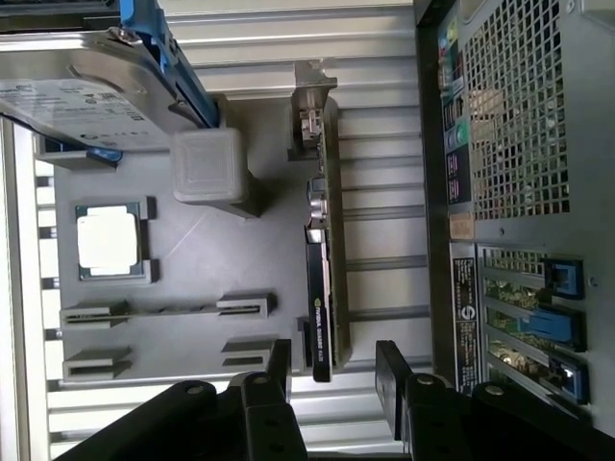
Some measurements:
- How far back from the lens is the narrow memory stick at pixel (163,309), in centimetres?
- 28.4 centimetres
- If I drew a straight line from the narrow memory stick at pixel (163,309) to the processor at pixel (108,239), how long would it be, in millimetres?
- 65 millimetres
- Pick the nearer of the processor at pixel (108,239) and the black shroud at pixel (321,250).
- the black shroud
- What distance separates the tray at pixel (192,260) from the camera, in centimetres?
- 28.5 centimetres
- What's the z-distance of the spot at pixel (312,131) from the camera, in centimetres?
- 21.5 centimetres
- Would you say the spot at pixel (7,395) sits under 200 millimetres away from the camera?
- no
